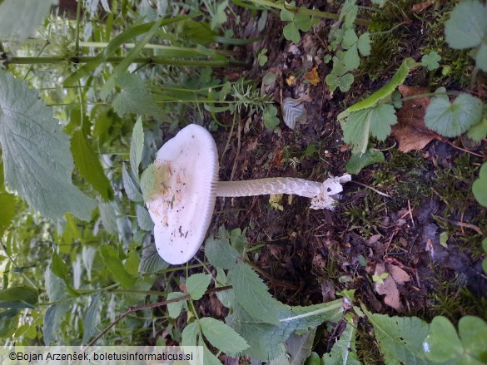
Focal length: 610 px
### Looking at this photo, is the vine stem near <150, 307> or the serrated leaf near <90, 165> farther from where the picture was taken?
the serrated leaf

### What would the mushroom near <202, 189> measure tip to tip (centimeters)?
13.3 cm

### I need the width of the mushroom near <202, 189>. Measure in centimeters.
8.3 cm

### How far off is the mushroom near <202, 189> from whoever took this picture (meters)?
0.373 m

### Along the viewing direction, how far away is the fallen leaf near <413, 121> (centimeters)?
36.2 cm

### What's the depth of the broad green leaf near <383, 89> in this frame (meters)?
0.347 m

